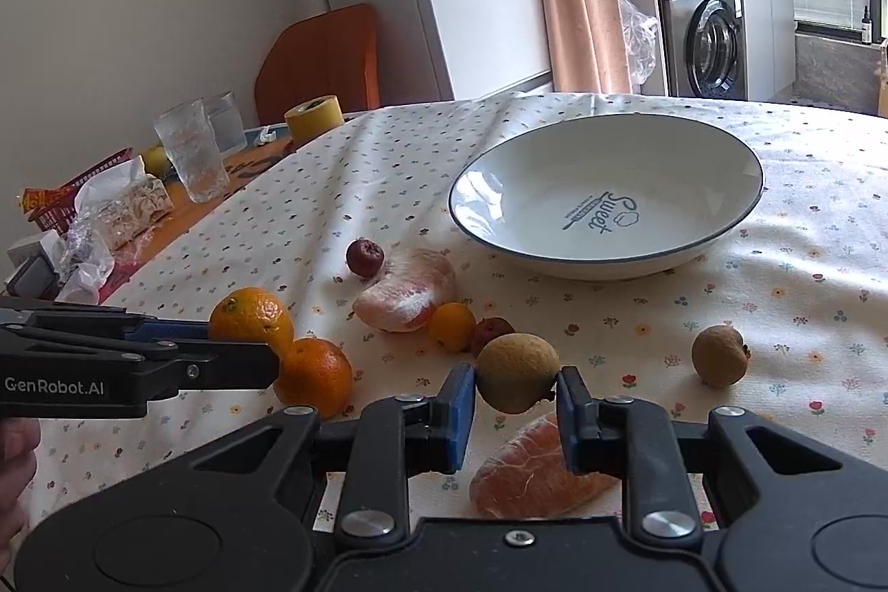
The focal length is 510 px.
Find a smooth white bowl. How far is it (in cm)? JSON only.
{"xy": [597, 198], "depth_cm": 37.1}
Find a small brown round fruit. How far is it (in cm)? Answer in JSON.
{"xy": [719, 352], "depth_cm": 21.0}
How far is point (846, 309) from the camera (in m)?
0.231
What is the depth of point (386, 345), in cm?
28.4
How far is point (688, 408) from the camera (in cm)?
21.2
